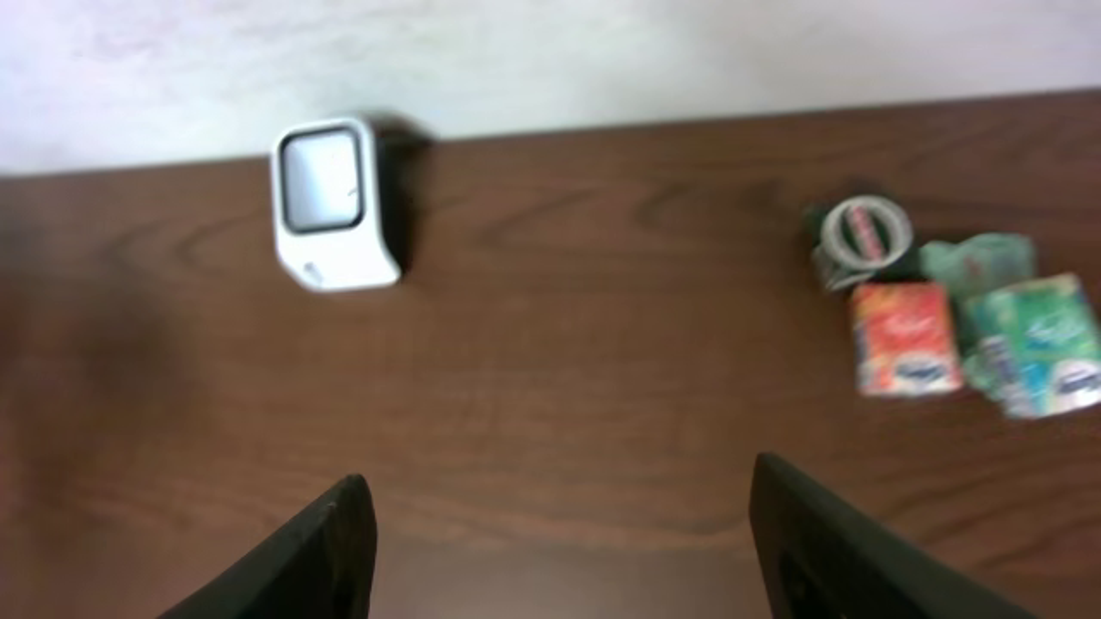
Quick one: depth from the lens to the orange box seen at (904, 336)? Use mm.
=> 370 mm
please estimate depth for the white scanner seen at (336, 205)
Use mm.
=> 438 mm
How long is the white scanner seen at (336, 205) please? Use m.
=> 0.137 m
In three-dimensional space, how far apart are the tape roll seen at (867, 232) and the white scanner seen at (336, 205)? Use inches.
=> 15.7 in
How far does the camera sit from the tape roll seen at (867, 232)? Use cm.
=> 40.0 cm
